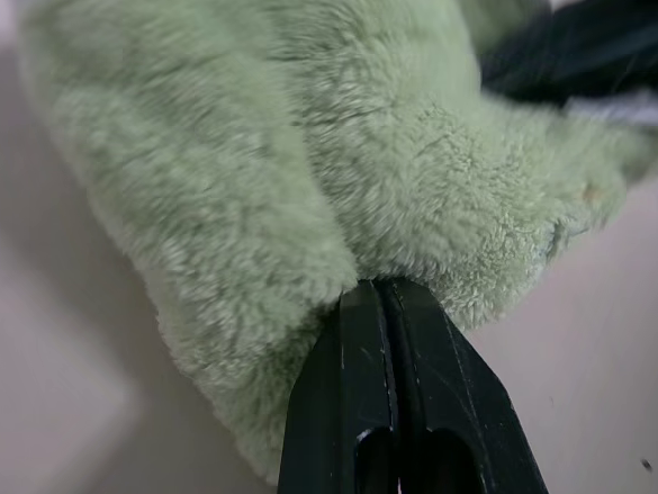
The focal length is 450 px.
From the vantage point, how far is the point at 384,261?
84mm

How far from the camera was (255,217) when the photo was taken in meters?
0.077

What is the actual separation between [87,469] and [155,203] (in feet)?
0.172

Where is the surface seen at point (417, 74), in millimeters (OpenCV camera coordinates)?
(18, -35, 89)

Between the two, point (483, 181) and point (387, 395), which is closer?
point (387, 395)

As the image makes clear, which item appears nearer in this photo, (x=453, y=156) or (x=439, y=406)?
(x=439, y=406)

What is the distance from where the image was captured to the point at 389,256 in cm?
8.5

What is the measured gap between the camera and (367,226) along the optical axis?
8.4cm

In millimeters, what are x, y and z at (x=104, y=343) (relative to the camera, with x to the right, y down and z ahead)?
(-45, 20, 90)

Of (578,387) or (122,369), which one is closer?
(122,369)

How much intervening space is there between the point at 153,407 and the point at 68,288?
0.031m

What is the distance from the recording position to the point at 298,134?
0.279ft

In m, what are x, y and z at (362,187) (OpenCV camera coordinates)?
(0.006, -0.011, 0.085)

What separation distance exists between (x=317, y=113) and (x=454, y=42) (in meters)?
0.037

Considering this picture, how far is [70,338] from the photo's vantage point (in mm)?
90

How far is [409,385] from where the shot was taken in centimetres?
6.4

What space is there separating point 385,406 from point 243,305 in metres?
0.030

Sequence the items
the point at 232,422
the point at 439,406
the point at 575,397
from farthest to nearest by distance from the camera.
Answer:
1. the point at 575,397
2. the point at 232,422
3. the point at 439,406

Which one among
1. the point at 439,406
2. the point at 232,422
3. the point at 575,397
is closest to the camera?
the point at 439,406

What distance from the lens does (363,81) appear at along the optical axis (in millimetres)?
83

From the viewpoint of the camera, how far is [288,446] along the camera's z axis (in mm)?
58

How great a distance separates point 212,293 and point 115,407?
1.33 inches
